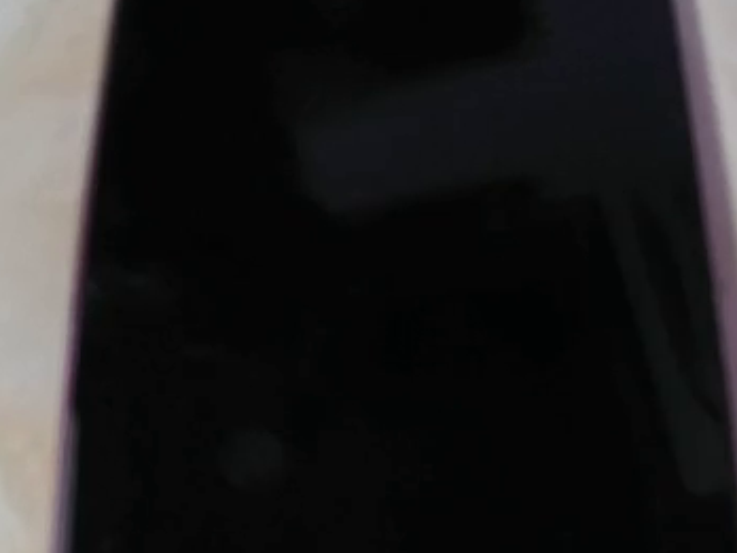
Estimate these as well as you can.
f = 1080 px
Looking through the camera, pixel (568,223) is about 12.1 cm away.
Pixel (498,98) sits 12.7 cm from the camera.
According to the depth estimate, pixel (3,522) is 11.8 cm from the camera.
